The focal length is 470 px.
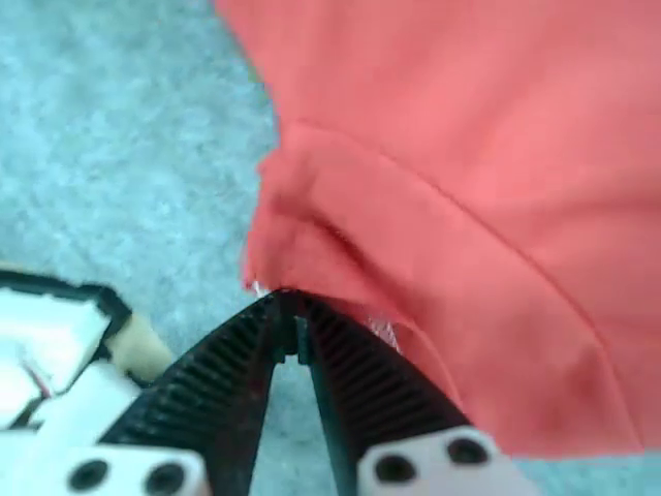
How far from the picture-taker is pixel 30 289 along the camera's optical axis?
0.519 feet

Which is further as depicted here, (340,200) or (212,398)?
(340,200)

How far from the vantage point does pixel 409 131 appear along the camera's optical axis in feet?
0.358

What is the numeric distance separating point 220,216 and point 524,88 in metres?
0.083

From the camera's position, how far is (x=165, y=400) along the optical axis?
0.091m

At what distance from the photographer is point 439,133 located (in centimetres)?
10.9

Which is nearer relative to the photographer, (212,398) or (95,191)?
(212,398)

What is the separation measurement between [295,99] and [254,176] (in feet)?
0.078

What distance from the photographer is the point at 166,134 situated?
4.81 inches

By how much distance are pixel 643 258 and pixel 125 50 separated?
0.135 meters

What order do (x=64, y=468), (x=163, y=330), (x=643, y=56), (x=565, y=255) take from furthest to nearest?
(x=163, y=330) > (x=565, y=255) > (x=643, y=56) > (x=64, y=468)

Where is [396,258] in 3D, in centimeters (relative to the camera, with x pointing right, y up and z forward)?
(1.9, -0.5, 12.6)

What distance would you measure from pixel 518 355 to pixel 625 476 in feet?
0.242

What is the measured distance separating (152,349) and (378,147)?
0.114m

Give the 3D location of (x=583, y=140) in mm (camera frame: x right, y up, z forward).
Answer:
(57, 22, 104)

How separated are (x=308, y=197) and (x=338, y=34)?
39 mm

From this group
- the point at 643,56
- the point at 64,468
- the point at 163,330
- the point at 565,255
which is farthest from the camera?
the point at 163,330

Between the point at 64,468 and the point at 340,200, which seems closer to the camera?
the point at 64,468

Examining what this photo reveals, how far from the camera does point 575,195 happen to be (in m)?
0.111

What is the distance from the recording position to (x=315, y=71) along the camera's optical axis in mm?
107

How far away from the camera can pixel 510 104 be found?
0.338 ft

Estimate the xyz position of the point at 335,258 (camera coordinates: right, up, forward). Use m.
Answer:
(0.003, -0.005, 0.129)

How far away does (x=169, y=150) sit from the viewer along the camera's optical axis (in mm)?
124
